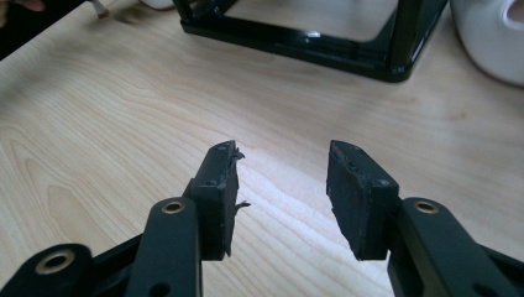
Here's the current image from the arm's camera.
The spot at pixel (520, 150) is 0.000m above the table.
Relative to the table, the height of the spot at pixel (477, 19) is 0.029m.
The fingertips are 0.076m off the table.
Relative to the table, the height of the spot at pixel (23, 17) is 0.017m.
